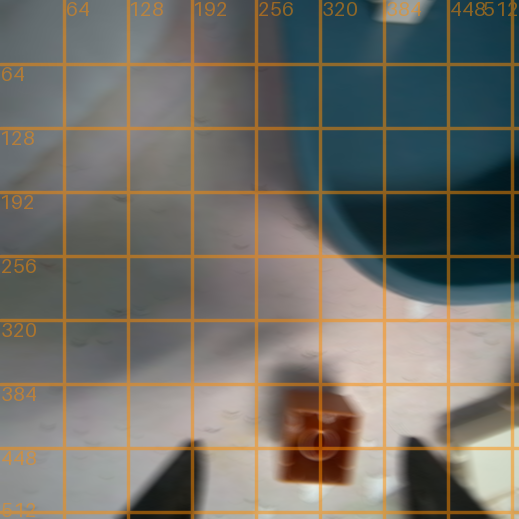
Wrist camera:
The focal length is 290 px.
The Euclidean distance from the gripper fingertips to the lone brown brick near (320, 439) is 1.8 inches.
